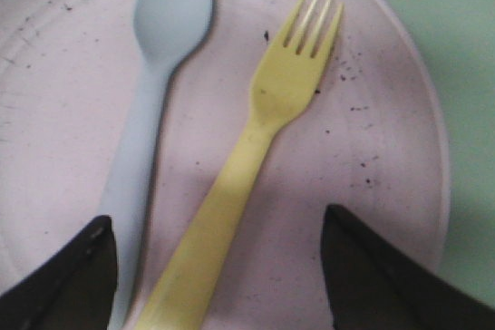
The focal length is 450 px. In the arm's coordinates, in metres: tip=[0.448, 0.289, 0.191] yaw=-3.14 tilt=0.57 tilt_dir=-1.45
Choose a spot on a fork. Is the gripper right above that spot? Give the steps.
Fork: pixel (291, 68)
Going straight down, the gripper lands at: (236, 236)
Gap right in the image: about 0.023 m
Gap up in the image: about 0.064 m
Image right, in the arm's axes = (cos(yaw), sin(yaw)) = (cos(-3.14), sin(-3.14)) = (-1.000, -0.002)
Image up, in the arm's axes = (-sin(yaw), cos(yaw)) = (0.002, -1.000)
Move = gap right * image right + gap up * image up = 0.023 * (-1.000, -0.002) + 0.064 * (0.002, -1.000) = (-0.023, -0.064) m
Goal = tip + move = (0.448, 0.289) + (-0.023, -0.064) = (0.425, 0.225) m
Length of the move = sqrt((-0.023)^2 + (-0.064)^2) = 0.068 m
Lined up (within 0.02 m)? 0.068 >= 0.02, so no
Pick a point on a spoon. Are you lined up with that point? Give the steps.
Spoon: pixel (172, 18)
Going straight down, the gripper lands at: (236, 236)
Gap right in the image: about -0.024 m
Gap up in the image: about 0.086 m
Image right, in the arm's axes = (cos(yaw), sin(yaw)) = (cos(-3.14), sin(-3.14)) = (-1.000, -0.002)
Image up, in the arm's axes = (-sin(yaw), cos(yaw)) = (0.002, -1.000)
Move = gap right * image right + gap up * image up = -0.024 * (-1.000, -0.002) + 0.086 * (0.002, -1.000) = (0.024, -0.086) m
Goal = tip + move = (0.448, 0.289) + (0.024, -0.086) = (0.472, 0.203) m
Length of the move = sqrt(0.024^2 + (-0.086)^2) = 0.089 m
Lined up (within 0.02 m)? 0.089 >= 0.02, so no
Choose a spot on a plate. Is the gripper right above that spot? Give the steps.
Plate: pixel (33, 62)
Going straight down, the gripper lands at: (236, 236)
Gap right in the image: about -0.083 m
Gap up in the image: about 0.071 m
Image right, in the arm's axes = (cos(yaw), sin(yaw)) = (cos(-3.14), sin(-3.14)) = (-1.000, -0.002)
Image up, in the arm's axes = (-sin(yaw), cos(yaw)) = (0.002, -1.000)
Move = gap right * image right + gap up * image up = -0.083 * (-1.000, -0.002) + 0.071 * (0.002, -1.000) = (0.083, -0.071) m
Goal = tip + move = (0.448, 0.289) + (0.083, -0.071) = (0.531, 0.218) m
Length of the move = sqrt(0.083^2 + (-0.071)^2) = 0.109 m
Lined up (within 0.02 m)? 0.109 >= 0.02, so no
